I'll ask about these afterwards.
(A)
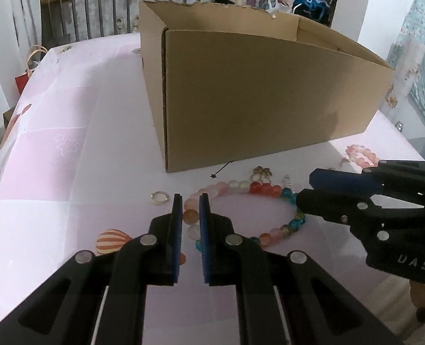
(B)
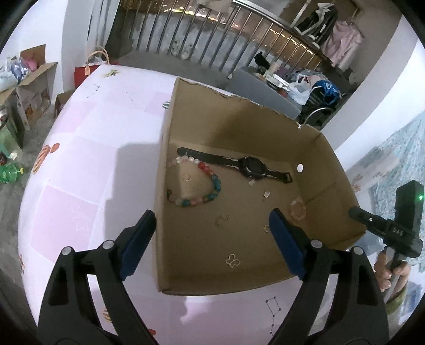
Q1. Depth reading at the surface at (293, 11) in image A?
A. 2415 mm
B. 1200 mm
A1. B. 1200 mm

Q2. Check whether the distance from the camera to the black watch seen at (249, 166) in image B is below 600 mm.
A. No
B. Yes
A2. B. Yes

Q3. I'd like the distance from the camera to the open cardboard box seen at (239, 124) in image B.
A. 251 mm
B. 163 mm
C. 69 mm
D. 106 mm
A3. A. 251 mm

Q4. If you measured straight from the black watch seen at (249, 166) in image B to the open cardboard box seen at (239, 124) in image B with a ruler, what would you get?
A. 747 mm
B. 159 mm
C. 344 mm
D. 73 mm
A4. D. 73 mm

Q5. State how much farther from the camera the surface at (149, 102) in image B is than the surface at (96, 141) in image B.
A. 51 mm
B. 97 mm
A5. B. 97 mm

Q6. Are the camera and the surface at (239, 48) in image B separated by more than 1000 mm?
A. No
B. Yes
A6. B. Yes

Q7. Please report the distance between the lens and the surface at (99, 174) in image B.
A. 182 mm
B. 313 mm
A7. A. 182 mm

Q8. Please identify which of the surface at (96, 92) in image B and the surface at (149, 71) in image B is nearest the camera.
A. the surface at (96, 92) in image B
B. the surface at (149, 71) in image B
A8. A. the surface at (96, 92) in image B

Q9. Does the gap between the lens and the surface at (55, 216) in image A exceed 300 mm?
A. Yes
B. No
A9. B. No

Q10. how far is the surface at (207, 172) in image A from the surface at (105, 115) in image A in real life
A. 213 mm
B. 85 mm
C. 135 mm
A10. C. 135 mm

